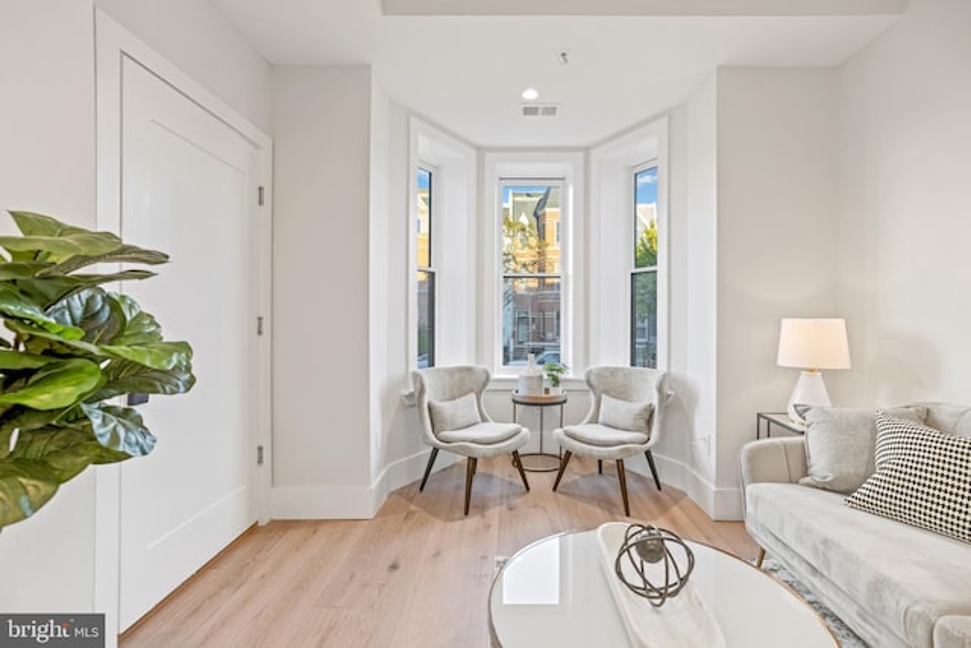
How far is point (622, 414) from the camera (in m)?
3.36
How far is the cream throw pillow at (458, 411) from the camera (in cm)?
337.3
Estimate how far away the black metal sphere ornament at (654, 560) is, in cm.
142.5
